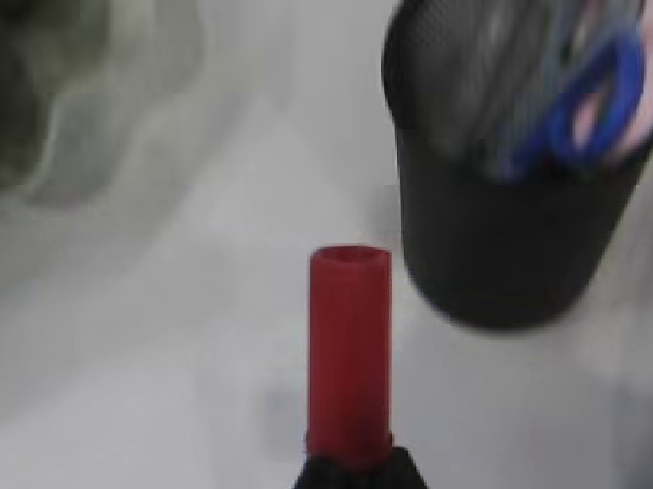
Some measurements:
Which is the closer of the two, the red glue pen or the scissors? the red glue pen
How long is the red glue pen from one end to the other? 3.3 cm
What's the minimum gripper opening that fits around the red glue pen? 1.2 cm
